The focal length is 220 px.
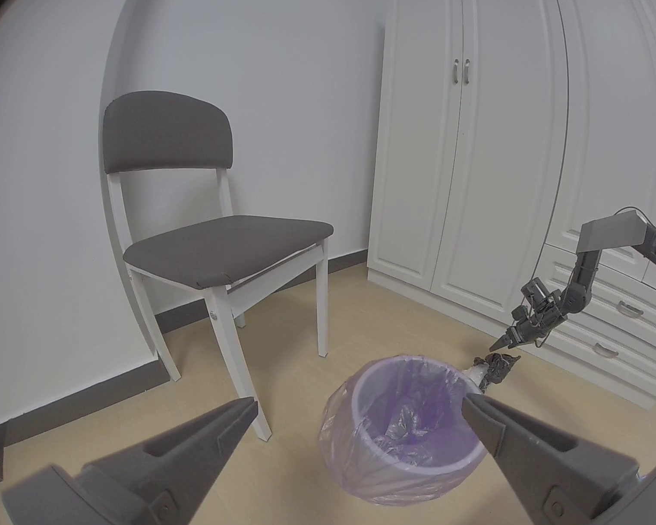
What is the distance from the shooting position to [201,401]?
0.52 metres

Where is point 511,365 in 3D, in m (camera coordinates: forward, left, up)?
(0.445, -0.498, -0.271)

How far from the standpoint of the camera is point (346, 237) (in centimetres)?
137.2

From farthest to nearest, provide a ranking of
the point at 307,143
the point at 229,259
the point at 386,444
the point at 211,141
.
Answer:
1. the point at 307,143
2. the point at 211,141
3. the point at 229,259
4. the point at 386,444

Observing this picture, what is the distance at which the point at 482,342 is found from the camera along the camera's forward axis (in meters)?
0.74

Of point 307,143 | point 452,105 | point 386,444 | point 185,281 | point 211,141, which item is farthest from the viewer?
point 307,143

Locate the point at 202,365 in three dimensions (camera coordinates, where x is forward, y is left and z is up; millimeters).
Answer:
(645, 426, -328)

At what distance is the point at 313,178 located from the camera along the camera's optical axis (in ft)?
3.59

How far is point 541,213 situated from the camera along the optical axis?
1.826 feet

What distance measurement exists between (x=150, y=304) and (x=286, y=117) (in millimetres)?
938

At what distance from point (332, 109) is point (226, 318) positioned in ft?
3.68

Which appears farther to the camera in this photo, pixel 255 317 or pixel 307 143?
pixel 307 143

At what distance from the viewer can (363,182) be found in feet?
4.33

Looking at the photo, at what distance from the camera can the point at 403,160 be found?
36.91 inches

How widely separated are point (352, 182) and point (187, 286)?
114.5 cm

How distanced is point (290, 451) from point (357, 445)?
280 mm

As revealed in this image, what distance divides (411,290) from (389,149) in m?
0.69

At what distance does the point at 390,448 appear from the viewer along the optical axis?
21.8cm

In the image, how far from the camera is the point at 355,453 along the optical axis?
228mm

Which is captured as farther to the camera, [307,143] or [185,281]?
[307,143]

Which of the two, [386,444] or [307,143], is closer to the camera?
[386,444]

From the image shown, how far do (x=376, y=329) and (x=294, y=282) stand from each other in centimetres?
53.6

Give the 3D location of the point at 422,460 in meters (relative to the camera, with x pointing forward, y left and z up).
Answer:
(0.202, -0.117, -0.253)
